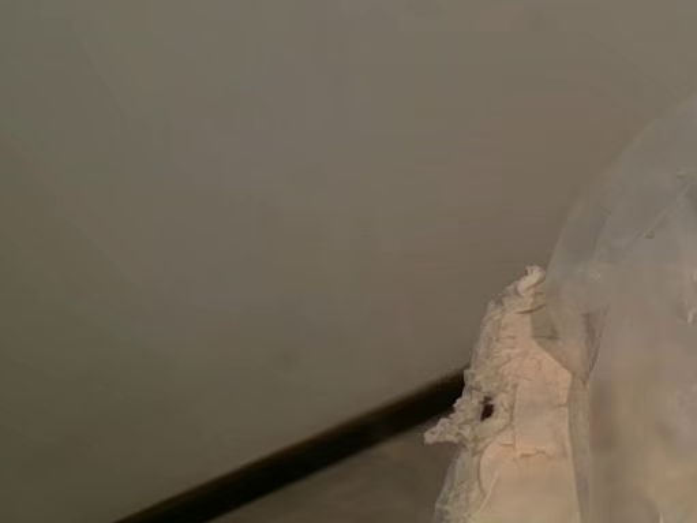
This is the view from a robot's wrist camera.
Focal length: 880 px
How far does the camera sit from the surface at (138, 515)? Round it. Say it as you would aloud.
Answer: Ninety-one centimetres.
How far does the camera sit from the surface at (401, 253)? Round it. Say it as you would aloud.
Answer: Seventy-six centimetres.
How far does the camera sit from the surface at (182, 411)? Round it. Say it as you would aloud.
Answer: Eighty-seven centimetres.
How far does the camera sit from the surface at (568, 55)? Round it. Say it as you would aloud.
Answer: Seventy-one centimetres.
